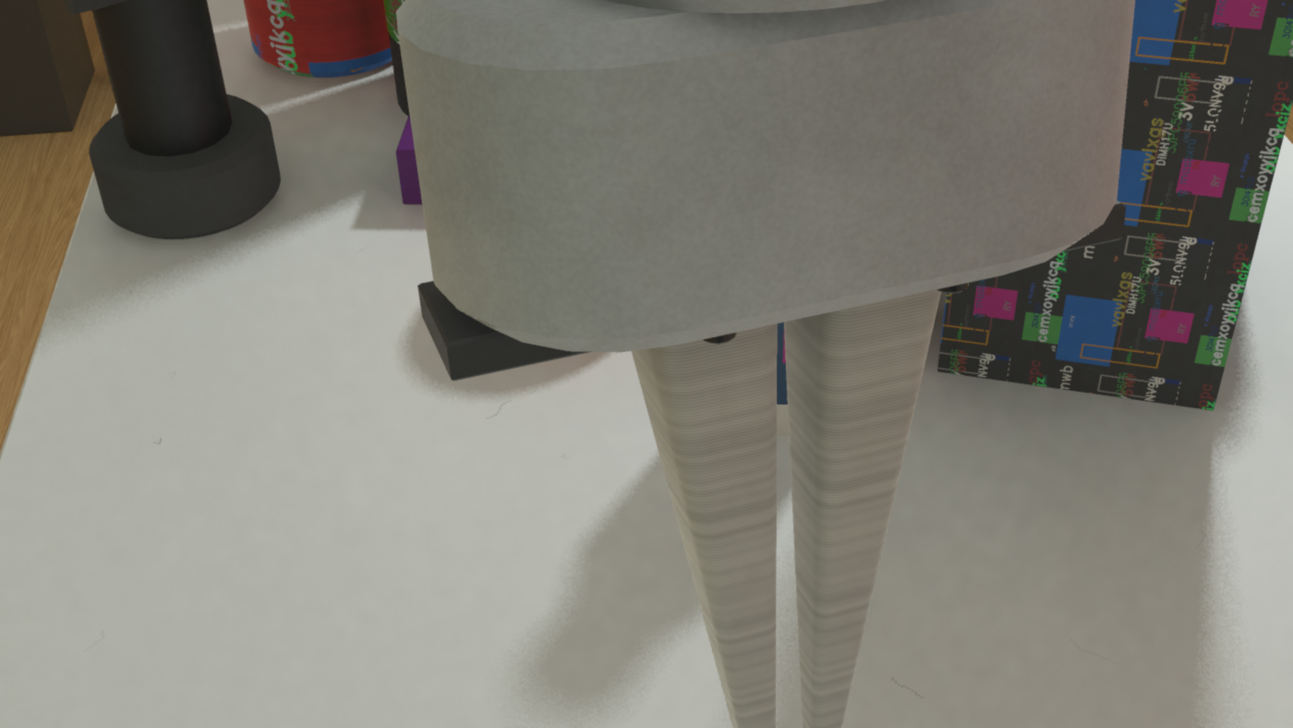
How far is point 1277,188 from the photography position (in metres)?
0.72

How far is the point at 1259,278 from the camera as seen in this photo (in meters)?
0.66

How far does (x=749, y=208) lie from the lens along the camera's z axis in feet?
0.64

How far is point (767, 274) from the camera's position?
0.652 ft

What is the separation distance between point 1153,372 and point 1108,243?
0.06 m

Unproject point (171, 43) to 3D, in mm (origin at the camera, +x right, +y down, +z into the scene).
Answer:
(-200, -134, 665)

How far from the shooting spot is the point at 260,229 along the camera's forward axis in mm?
711

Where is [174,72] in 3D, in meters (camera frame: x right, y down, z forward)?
(-0.201, -0.124, 0.672)

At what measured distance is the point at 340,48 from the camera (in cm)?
80.9

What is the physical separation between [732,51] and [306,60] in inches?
26.25

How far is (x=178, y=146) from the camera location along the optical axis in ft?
2.27

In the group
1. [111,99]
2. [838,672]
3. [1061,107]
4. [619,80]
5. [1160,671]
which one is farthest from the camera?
[111,99]

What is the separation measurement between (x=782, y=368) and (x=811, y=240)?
14.74 inches

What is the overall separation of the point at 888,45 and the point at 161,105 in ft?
1.80

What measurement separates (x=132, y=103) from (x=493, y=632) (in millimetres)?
310

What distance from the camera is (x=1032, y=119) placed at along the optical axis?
20.1 centimetres

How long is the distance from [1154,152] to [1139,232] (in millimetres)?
32

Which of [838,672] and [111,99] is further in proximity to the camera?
[111,99]

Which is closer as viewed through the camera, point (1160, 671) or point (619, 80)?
point (619, 80)

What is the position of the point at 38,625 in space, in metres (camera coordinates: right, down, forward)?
(-0.201, 0.087, 0.524)

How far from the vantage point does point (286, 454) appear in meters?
0.59

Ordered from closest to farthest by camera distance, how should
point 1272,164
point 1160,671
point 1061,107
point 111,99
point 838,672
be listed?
point 1061,107
point 838,672
point 1160,671
point 1272,164
point 111,99
